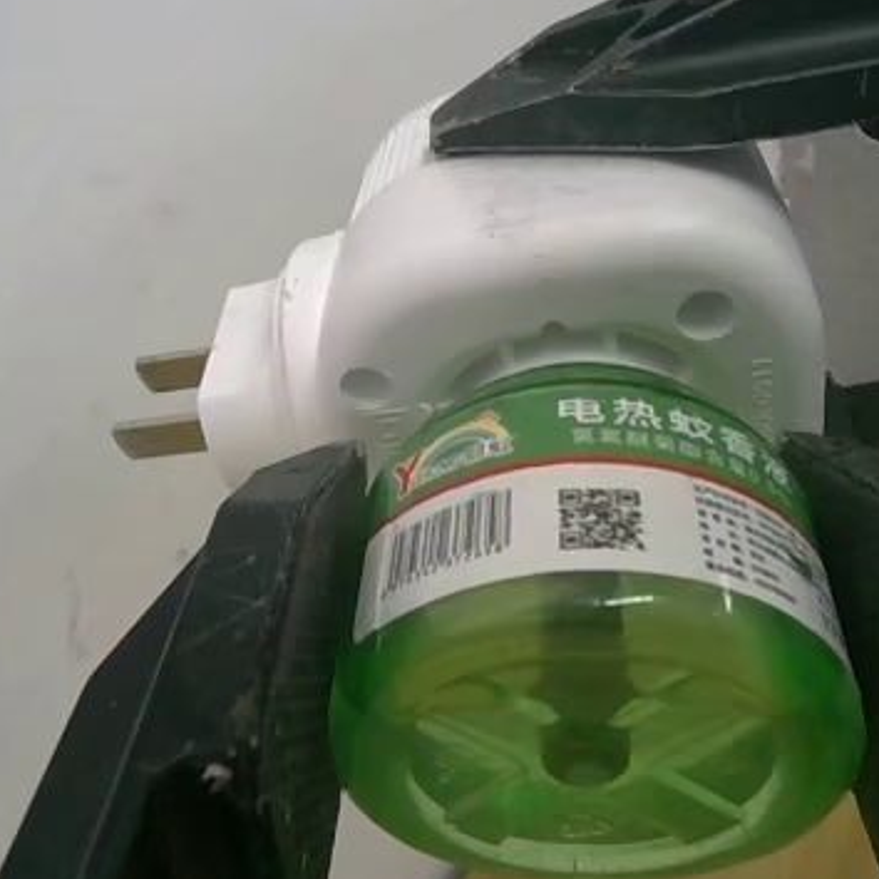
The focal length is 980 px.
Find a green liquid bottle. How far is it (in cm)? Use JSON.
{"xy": [594, 661], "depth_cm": 6.7}
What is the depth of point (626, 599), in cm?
6.6
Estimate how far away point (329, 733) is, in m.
0.075
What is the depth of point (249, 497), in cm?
7.9
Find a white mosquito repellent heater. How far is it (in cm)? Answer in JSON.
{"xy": [569, 311], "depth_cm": 9.1}
